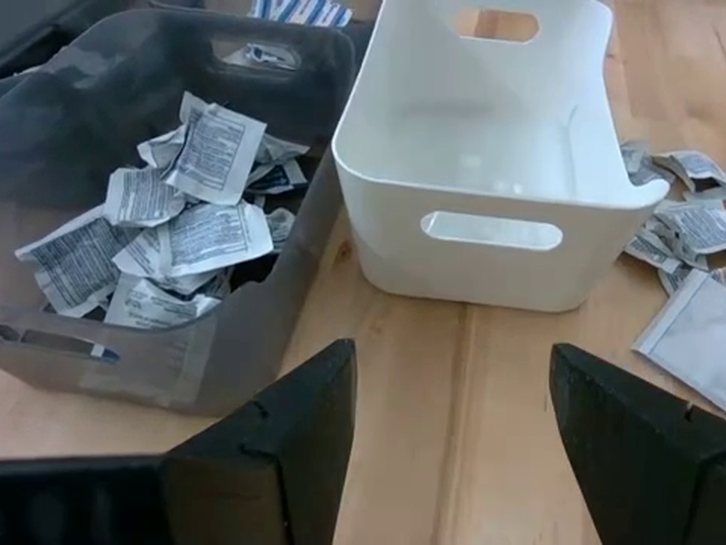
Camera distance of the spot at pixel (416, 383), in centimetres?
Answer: The camera is 23.5 cm from the spot at pixel (416, 383).
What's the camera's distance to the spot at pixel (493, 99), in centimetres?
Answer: Depth: 35.3 cm.
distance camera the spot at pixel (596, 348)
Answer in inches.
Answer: 9.5 in, roughly.
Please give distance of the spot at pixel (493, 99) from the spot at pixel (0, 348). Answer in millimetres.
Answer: About 320 mm, straight-line.
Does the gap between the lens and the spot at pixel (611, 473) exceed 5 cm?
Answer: Yep
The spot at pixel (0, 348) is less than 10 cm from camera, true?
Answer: Nope
